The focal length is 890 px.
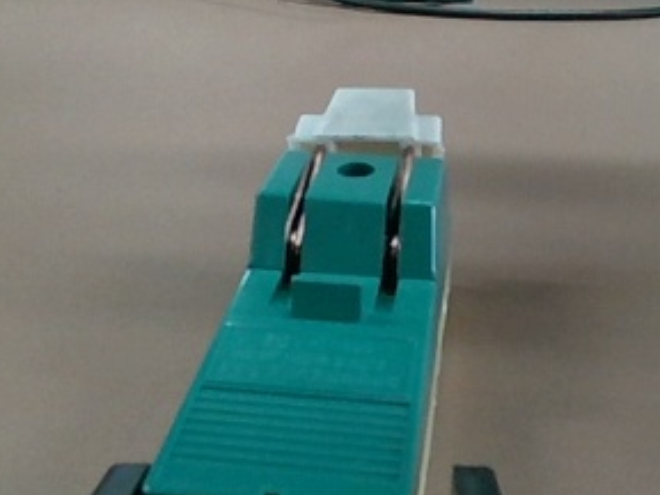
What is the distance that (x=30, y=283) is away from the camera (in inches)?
10.41

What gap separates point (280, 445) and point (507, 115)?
259mm

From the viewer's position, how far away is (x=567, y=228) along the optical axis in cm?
28.6

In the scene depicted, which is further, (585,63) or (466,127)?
(585,63)

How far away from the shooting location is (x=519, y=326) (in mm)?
236

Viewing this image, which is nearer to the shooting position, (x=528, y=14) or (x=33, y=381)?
(x=33, y=381)

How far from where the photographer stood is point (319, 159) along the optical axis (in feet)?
0.729

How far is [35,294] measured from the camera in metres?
0.258

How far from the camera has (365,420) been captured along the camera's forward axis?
0.158m

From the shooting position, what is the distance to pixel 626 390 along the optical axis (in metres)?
0.210

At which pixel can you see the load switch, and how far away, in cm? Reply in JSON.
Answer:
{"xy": [321, 393], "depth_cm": 16.4}

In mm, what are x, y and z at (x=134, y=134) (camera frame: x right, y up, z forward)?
(-81, 47, 371)

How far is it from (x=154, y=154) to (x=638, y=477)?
9.01 inches

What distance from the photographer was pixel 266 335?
0.180 metres

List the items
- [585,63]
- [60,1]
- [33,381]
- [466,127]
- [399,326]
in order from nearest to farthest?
[399,326] → [33,381] → [466,127] → [585,63] → [60,1]

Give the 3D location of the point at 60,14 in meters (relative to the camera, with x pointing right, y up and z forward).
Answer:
(-0.166, 0.144, 0.551)

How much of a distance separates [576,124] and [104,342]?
22.5 centimetres

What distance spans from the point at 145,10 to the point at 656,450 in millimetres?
457
